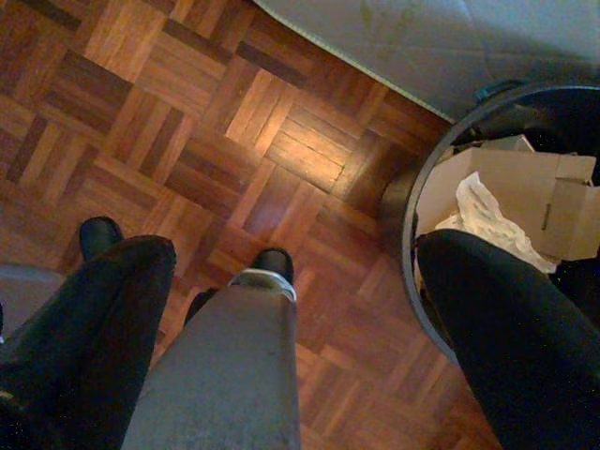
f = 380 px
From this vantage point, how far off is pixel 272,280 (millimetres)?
Roughly 475 mm from the viewpoint.
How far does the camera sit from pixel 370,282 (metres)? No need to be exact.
Estimated at 0.62 m.
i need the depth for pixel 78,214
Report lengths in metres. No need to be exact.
It's about 0.61 m away.
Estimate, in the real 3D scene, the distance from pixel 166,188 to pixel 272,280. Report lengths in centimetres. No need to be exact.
I'd say 26 cm.
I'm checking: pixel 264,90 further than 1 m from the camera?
no
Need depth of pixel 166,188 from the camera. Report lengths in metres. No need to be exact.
0.61 m.
